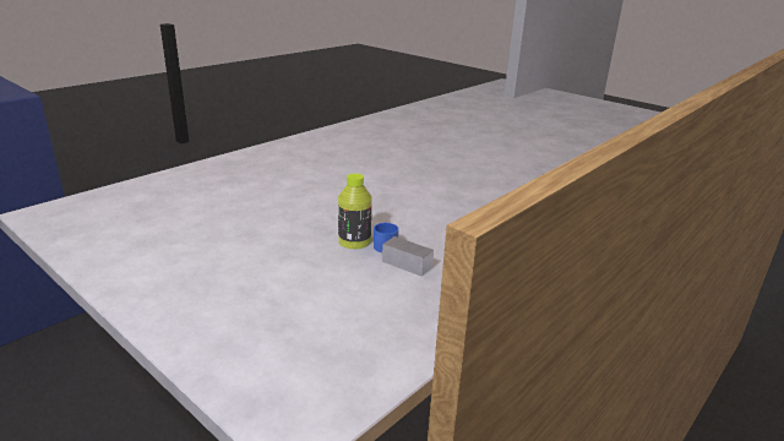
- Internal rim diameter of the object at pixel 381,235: 1.6 inches
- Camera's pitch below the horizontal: 27 degrees
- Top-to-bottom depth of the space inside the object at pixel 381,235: 1.4 inches
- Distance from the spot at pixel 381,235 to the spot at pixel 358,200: 3.0 inches
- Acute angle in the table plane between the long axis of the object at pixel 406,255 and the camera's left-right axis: 33 degrees
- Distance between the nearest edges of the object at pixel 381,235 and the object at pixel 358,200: 0.3 inches
